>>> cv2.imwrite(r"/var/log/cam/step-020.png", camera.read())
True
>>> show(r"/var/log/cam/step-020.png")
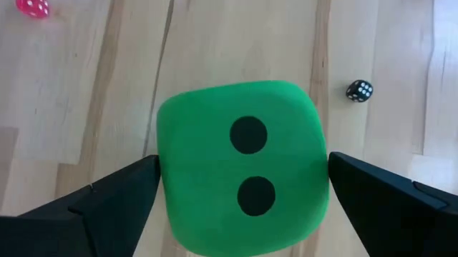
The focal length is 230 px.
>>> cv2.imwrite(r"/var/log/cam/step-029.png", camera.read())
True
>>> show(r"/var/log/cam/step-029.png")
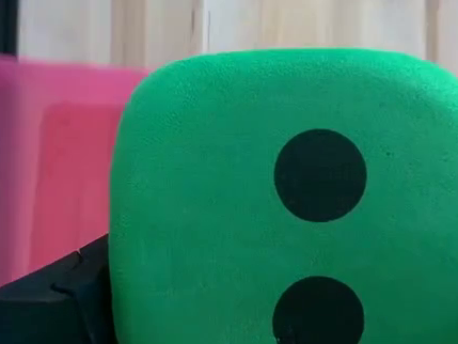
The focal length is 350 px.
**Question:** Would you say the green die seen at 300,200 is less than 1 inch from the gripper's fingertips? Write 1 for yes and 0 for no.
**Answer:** 0

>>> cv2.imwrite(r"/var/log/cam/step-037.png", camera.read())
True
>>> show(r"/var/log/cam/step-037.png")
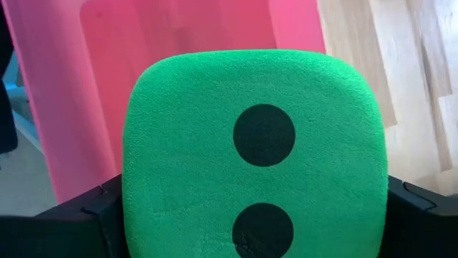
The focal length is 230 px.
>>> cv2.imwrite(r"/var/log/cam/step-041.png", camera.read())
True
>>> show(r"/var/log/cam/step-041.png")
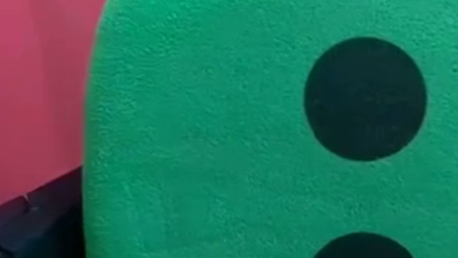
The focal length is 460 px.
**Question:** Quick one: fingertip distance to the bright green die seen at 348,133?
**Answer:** 1.9 inches

